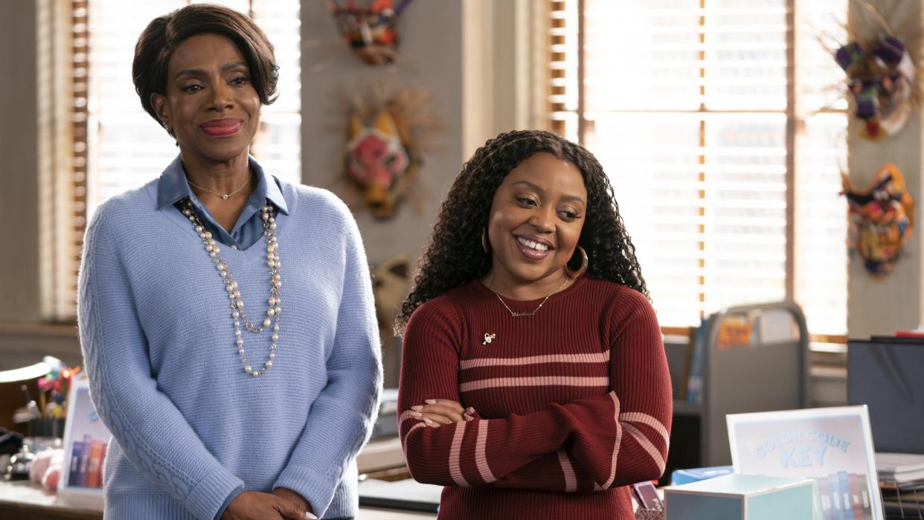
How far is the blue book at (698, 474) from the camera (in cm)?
421.0
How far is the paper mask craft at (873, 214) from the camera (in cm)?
786.2
